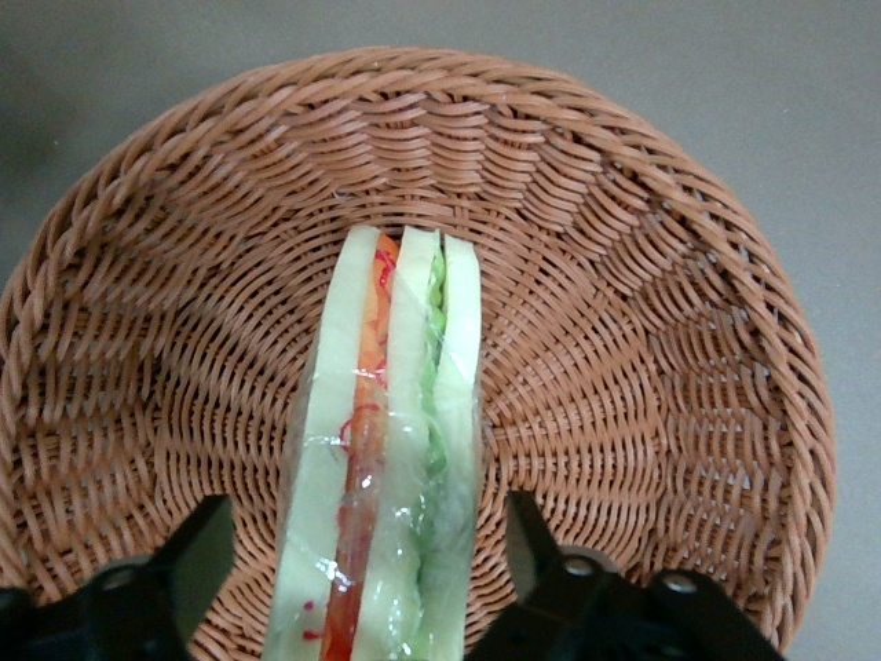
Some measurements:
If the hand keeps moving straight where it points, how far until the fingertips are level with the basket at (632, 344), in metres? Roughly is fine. 0.06
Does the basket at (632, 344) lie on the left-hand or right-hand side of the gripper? right
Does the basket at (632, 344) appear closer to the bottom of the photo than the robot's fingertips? No.
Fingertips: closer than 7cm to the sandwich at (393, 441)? Yes.
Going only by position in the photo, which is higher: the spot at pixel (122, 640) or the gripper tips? The gripper tips.
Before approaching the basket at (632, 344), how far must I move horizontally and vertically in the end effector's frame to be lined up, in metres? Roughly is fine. right by 0.09, up by 0.04
